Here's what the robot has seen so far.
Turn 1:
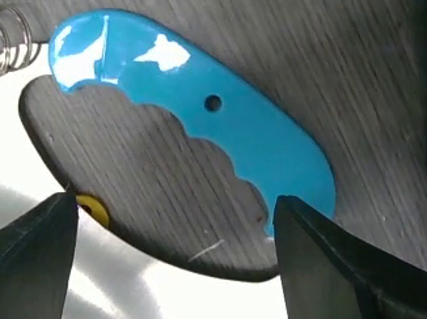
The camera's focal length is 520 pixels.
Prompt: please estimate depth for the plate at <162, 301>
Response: 199mm

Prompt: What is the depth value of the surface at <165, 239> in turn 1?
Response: 199mm

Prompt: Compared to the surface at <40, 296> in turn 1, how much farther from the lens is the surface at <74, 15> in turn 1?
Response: 62mm

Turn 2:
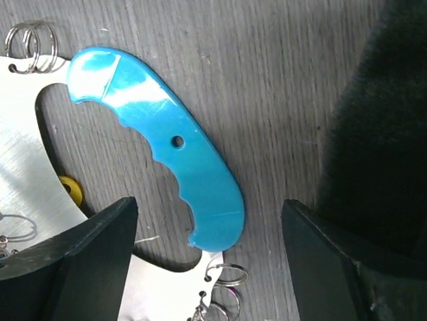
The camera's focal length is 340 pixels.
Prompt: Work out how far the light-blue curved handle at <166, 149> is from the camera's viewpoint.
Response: 161mm

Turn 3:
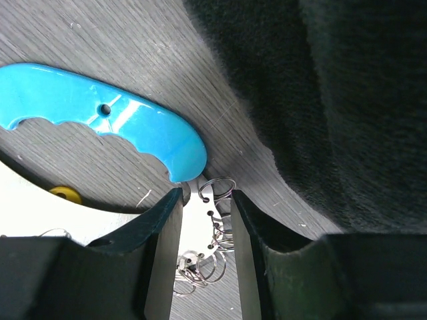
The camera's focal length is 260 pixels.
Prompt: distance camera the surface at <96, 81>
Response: 127mm

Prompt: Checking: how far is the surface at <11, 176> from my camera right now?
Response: 149mm

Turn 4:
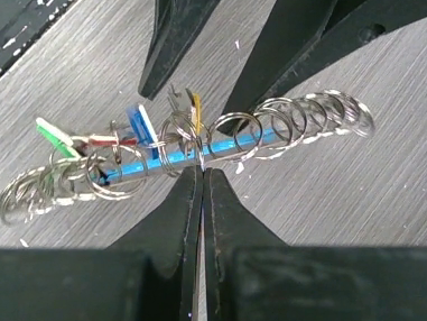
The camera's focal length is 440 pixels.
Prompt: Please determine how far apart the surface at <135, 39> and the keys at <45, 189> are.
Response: 212mm

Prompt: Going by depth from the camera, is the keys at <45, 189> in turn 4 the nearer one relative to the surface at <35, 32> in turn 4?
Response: Yes

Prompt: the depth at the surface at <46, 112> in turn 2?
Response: 166mm

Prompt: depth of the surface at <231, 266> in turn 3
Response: 190mm

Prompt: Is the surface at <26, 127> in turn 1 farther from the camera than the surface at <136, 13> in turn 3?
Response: Yes

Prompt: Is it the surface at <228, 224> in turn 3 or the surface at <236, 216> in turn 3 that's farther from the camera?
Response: The surface at <228, 224> in turn 3

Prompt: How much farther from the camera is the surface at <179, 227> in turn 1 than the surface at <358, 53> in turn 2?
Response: 48mm

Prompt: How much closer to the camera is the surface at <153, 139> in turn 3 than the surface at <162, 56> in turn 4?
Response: 27mm

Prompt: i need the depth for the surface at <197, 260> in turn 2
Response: 182mm

